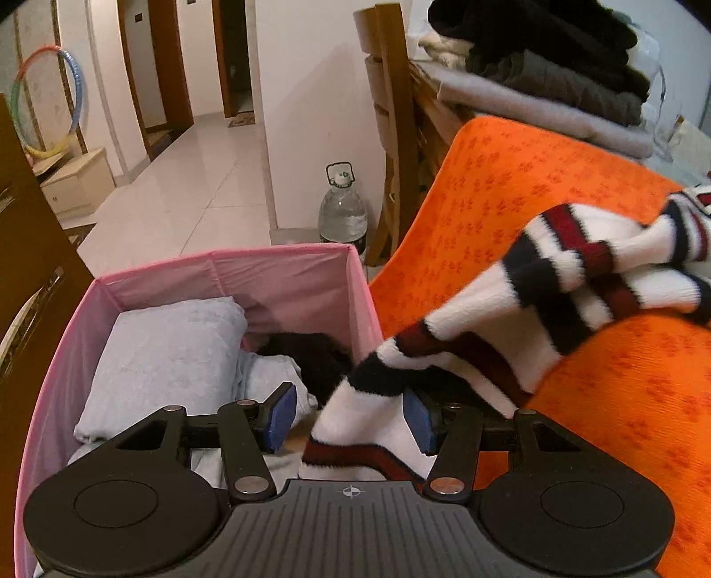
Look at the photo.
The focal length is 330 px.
Give me the range from the camera to the pink storage box seen at (285, 276).
(A) 0.15 meters
(B) 0.07 meters
(C) 0.61 meters
(D) 0.30 meters
(D) 0.30 meters
in the picture how much farther away the point at (188, 90) is than the point at (268, 359)
(A) 2.05 meters
(B) 5.80 meters
(C) 3.45 meters
(A) 2.05 meters
Report the depth value at the point at (185, 395).
(A) 0.15 meters
(B) 0.22 meters
(B) 0.22 meters
how far is it the pink storage box seen at (285, 276) to the point at (323, 89)
(A) 1.60 meters
(B) 0.83 meters
(C) 0.43 meters
(B) 0.83 meters
how far away is the point at (494, 129) from the camera in this shot
(A) 1.85 meters
(B) 0.23 meters
(C) 0.46 meters
(D) 0.92 meters
(B) 0.23 meters
